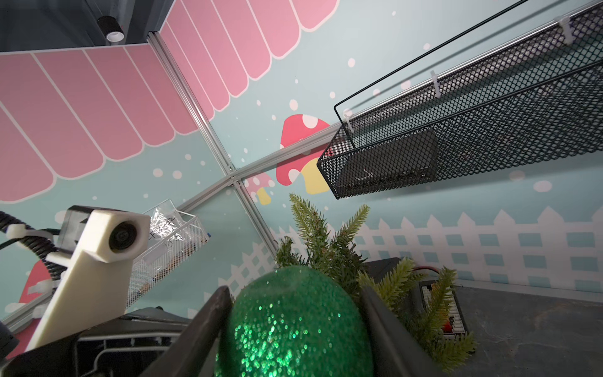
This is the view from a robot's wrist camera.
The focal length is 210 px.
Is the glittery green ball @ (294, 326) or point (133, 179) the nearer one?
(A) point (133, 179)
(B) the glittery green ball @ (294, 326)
B
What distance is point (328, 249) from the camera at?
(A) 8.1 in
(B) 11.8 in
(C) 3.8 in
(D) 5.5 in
A
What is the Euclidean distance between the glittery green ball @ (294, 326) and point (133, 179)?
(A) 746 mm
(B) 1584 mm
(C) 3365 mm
A
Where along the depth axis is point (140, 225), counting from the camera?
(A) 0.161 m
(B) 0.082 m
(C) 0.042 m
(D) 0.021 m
A
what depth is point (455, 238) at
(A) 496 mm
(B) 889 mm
A
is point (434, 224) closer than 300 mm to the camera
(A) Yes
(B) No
B
